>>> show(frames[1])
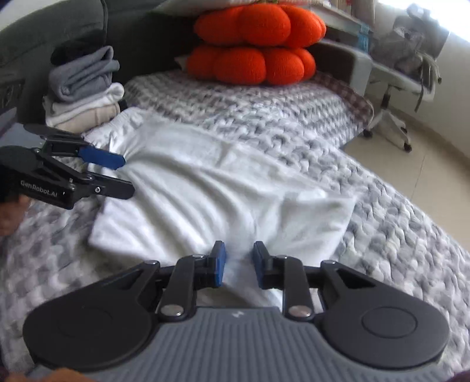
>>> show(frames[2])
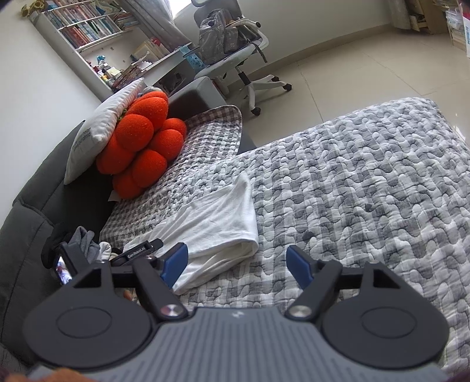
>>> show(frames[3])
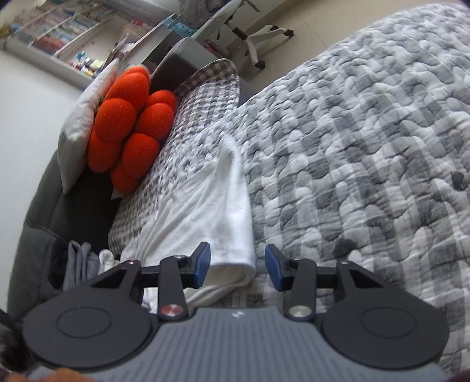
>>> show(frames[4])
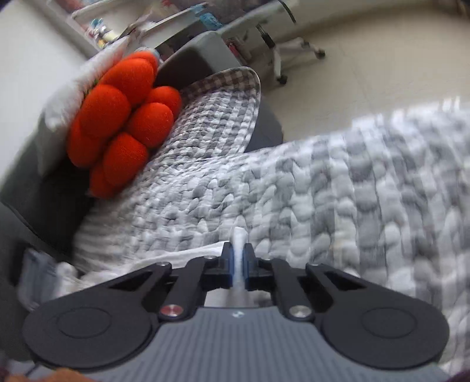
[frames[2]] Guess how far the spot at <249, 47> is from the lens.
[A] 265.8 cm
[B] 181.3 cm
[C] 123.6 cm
[C] 123.6 cm
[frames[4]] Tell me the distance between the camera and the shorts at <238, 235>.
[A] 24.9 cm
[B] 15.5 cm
[B] 15.5 cm
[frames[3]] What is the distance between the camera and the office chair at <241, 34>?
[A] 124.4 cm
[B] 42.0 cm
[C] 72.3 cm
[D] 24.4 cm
[A] 124.4 cm
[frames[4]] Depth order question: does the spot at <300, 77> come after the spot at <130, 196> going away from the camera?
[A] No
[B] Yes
[B] Yes
